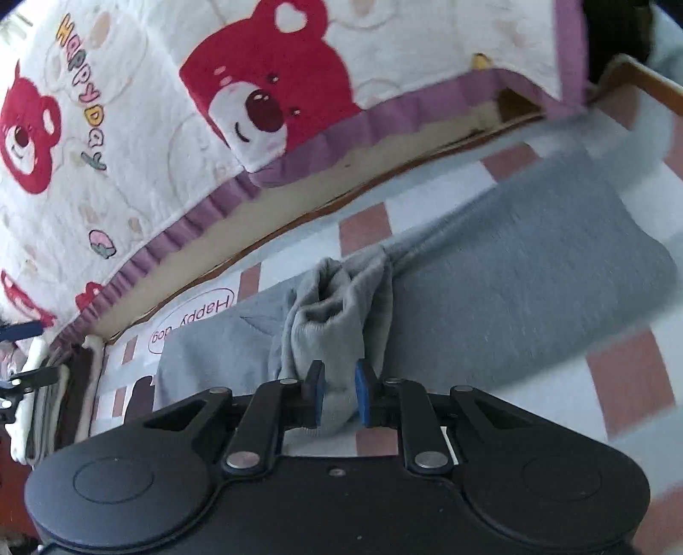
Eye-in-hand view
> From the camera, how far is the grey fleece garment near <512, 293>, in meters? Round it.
0.24 m
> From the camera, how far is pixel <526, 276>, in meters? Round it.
0.24 m
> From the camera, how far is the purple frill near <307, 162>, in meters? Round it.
0.36 m
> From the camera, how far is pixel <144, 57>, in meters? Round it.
0.25 m
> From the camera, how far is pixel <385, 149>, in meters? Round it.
0.38 m
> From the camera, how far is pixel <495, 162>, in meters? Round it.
0.32 m
